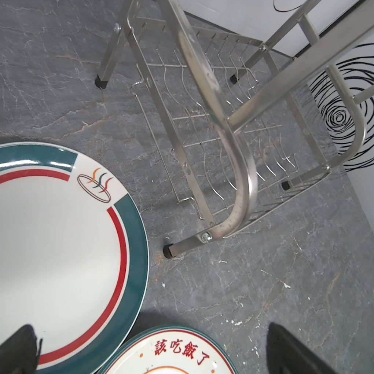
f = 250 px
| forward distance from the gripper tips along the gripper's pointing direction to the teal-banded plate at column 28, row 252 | 11.8cm |
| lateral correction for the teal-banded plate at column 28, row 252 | left |
